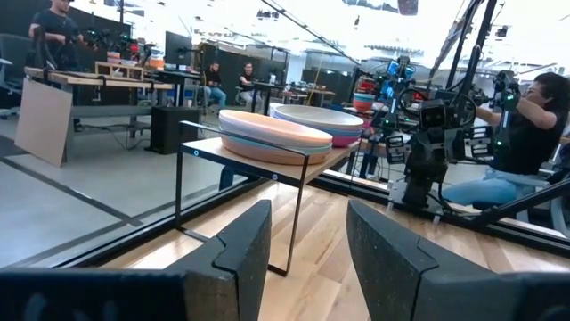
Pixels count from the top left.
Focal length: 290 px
the peach-pink plate at (238,119) L/R of the gripper = left
fingers to the peach-pink plate at (238,119) forward along the tool axis = 300 mm
